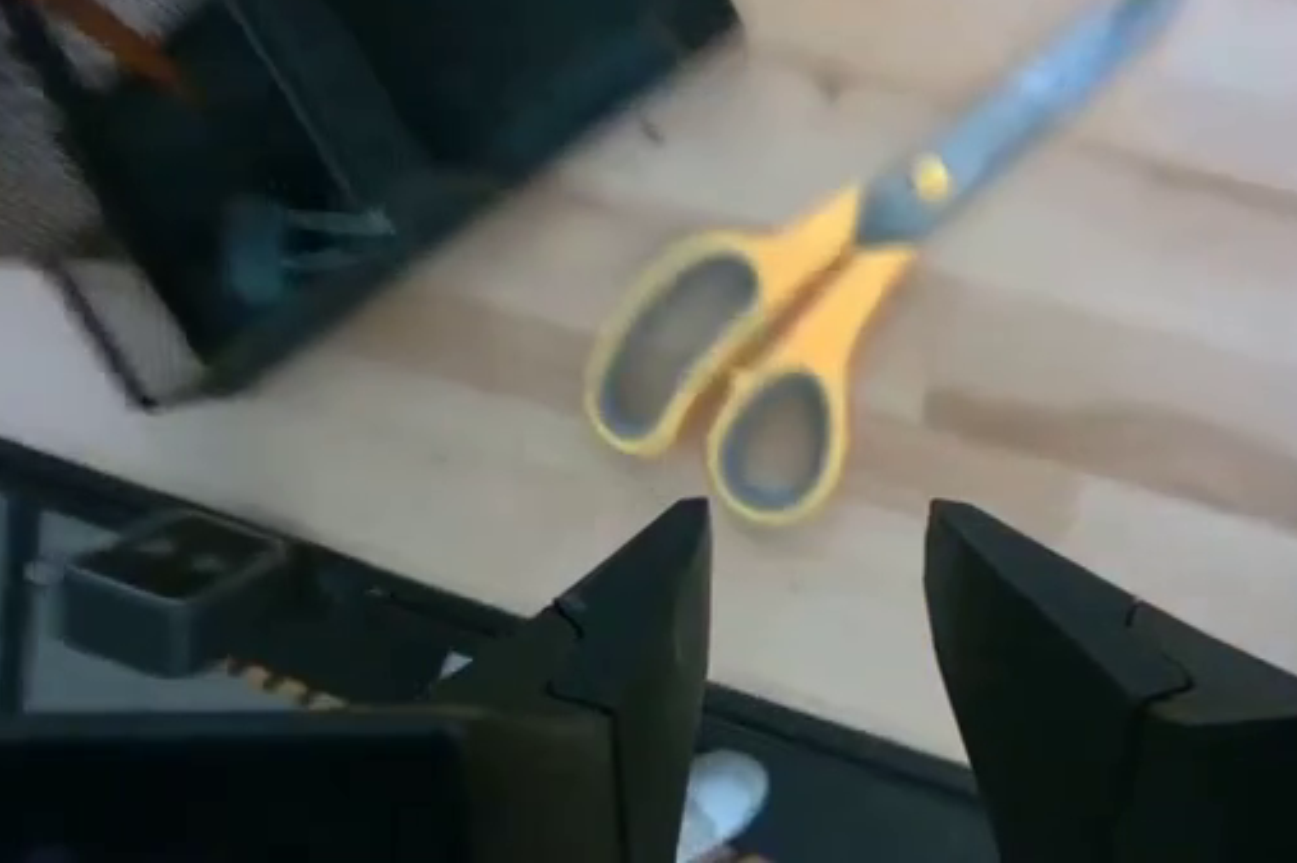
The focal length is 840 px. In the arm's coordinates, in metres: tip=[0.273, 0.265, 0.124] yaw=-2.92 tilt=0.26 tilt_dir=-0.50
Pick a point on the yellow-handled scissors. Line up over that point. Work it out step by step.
Yellow-handled scissors: at (823, 289)
Spot straight below the gripper: (884, 380)
Offset right in the picture ≈ -0.017 m
Offset up in the picture ≈ 0.025 m
Picture right, in the arm's axes = (cos(yaw), sin(yaw)) = (cos(-2.92), sin(-2.92)) = (-0.976, -0.220)
Picture up, in the arm's axes = (-sin(yaw), cos(yaw)) = (0.220, -0.976)
Move = offset right · picture right + offset up · picture up = -0.017 · (-0.976, -0.220) + 0.025 · (0.220, -0.976) = (0.022, -0.021) m
Target = tip + move = (0.273, 0.265) + (0.022, -0.021) = (0.295, 0.244) m
Distance to move = √(0.022² + (-0.021)²) = 0.030 m
Lined up before moving (within 0.02 m)? 0.030 ≥ 0.02, so no
